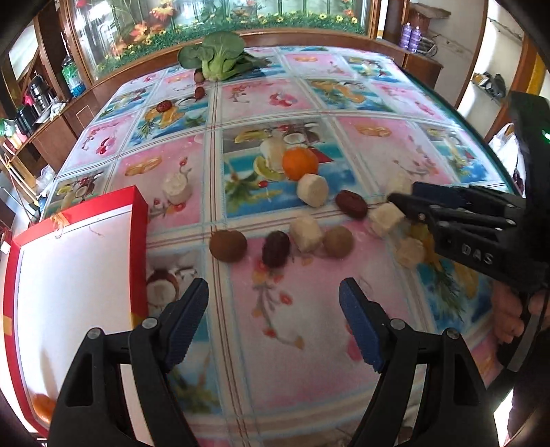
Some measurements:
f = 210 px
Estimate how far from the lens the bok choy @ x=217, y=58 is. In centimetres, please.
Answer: Depth: 28 cm.
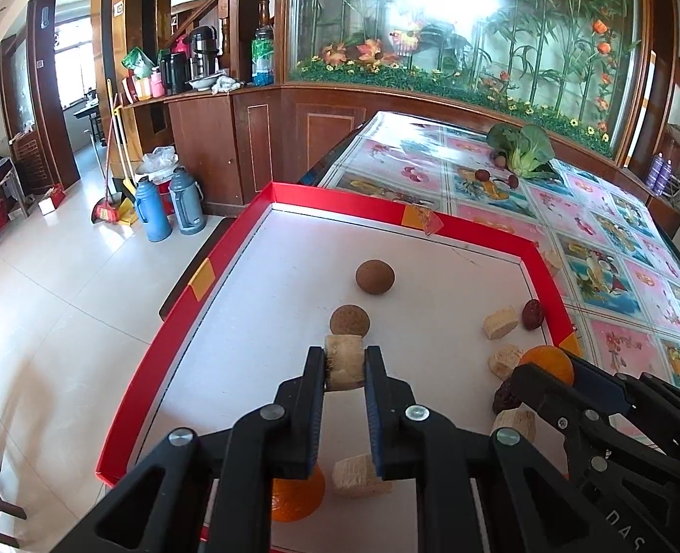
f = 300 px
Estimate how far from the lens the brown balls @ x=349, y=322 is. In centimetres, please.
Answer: Depth: 17 cm.
